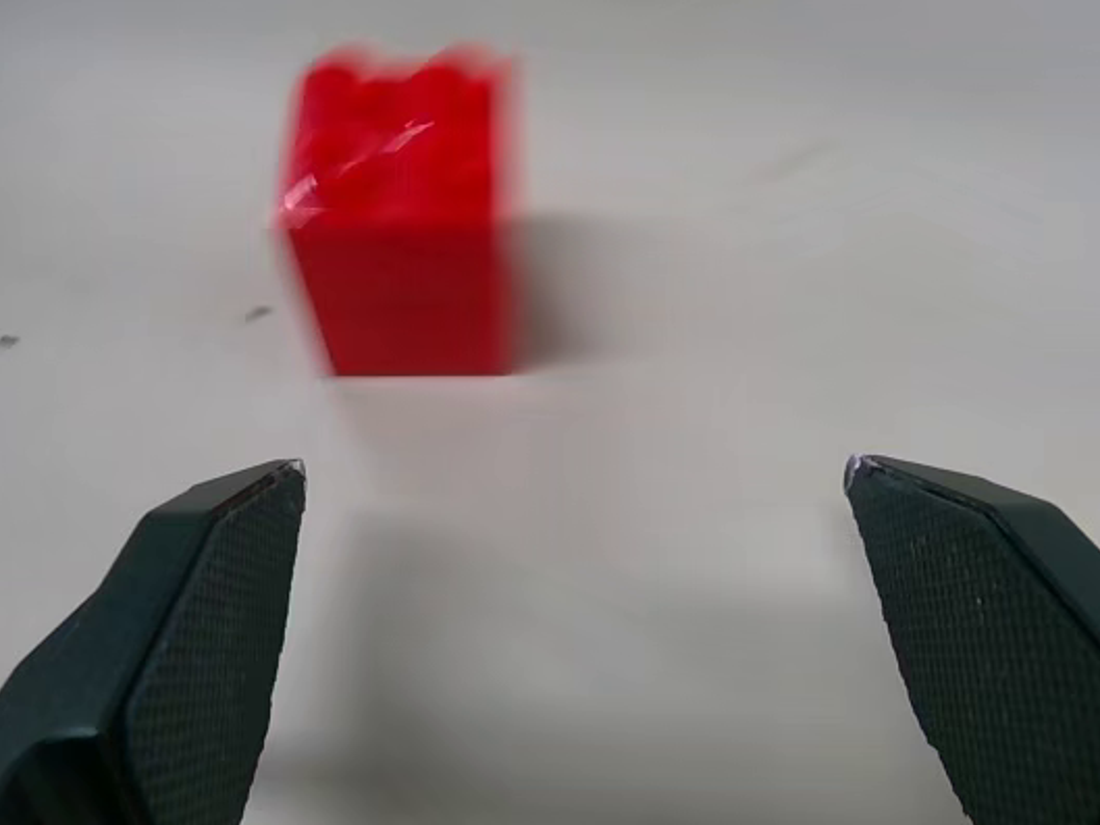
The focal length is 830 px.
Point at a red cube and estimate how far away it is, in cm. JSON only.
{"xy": [400, 206], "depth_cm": 9.8}
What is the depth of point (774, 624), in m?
0.100
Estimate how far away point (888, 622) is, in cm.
8.9
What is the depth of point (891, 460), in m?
0.094
